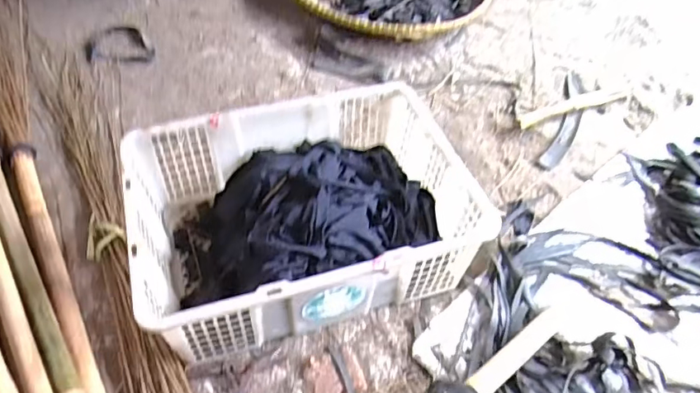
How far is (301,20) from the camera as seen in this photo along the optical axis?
4.064ft

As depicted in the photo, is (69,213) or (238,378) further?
(69,213)

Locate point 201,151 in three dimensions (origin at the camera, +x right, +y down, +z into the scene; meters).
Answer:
(-0.240, -0.073, 0.840)

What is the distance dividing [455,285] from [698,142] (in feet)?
1.828

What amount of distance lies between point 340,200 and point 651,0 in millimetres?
1083

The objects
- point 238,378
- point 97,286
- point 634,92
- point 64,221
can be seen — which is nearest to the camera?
point 238,378

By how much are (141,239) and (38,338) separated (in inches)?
7.20

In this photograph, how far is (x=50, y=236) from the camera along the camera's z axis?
0.805 m

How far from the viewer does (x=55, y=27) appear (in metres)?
1.186

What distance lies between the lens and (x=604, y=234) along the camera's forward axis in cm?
87.8

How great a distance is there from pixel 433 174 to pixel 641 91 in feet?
1.868

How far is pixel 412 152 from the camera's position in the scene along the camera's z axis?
0.880 metres

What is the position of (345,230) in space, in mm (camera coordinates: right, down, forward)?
(-6, 46, 692)

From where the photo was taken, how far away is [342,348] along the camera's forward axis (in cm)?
73.6

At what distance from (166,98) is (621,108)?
0.927m

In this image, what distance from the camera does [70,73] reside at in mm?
1102

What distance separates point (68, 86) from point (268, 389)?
2.549 feet

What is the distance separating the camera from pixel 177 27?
1.187 m

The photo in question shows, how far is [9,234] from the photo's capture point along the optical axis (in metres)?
0.756

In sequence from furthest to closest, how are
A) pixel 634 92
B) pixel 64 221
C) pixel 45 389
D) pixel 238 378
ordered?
pixel 634 92 > pixel 64 221 > pixel 238 378 > pixel 45 389

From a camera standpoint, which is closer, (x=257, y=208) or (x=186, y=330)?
(x=186, y=330)

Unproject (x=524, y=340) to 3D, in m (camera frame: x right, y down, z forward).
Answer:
(0.245, 0.202, 0.731)

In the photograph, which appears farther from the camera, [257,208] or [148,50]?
[148,50]
